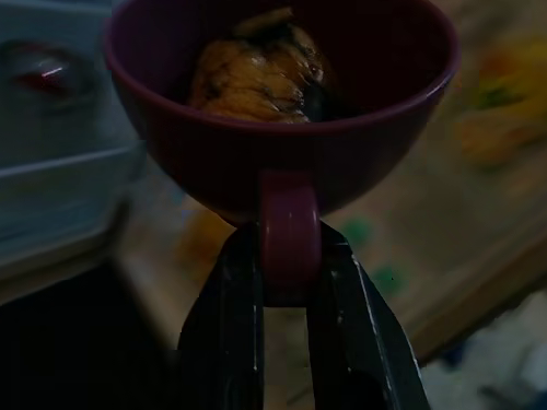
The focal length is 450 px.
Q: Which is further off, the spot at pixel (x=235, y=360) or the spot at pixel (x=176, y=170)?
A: the spot at pixel (x=176, y=170)
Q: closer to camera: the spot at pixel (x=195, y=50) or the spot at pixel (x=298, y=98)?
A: the spot at pixel (x=298, y=98)
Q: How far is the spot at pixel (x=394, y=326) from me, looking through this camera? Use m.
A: ~0.077 meters
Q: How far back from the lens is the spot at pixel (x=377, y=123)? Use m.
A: ~0.097 meters
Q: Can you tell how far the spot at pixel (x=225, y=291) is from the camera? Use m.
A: ~0.077 meters
